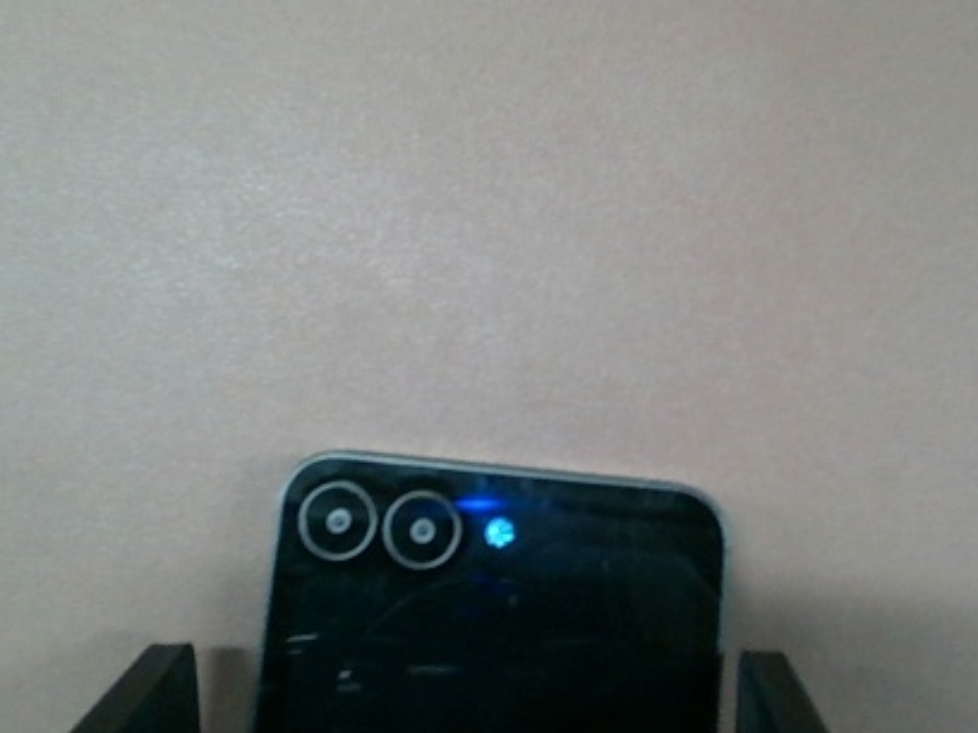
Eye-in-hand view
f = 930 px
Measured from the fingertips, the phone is fourteen millimetres away.
